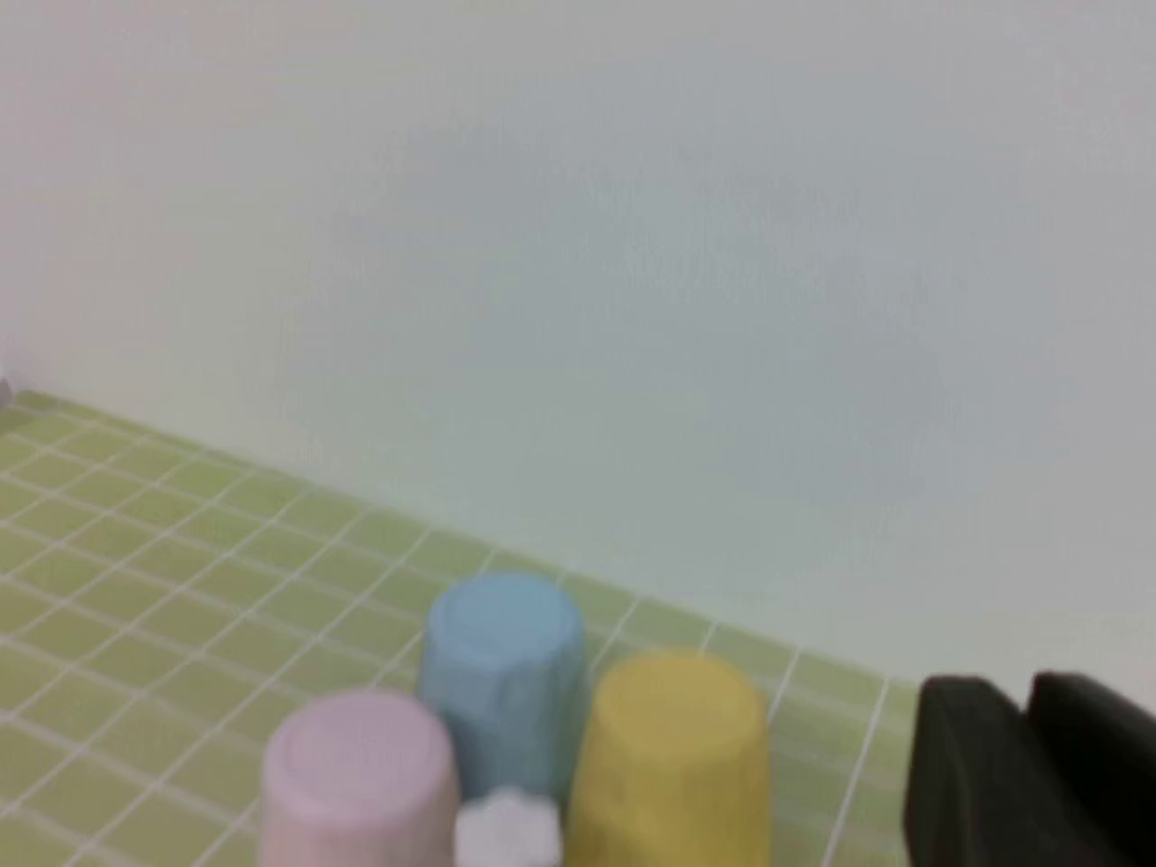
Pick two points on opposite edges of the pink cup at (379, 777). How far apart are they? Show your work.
True size ≈ 6.0 cm
Edges: (262, 777), (456, 777)
Size in pixels = 456 − 262 = 194 px
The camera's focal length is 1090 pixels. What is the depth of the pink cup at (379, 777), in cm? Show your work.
Depth = focal length × true size ÷ size in pixels = 1090 × 6.0 ÷ 194 = 33.7 cm
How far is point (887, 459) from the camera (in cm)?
54.1
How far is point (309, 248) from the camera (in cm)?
66.5
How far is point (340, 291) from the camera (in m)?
0.671
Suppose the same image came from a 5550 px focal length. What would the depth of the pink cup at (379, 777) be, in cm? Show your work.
Depth = focal length × true size ÷ size in pixels = 5550 × 6.0 ÷ 194 = 171.6 cm
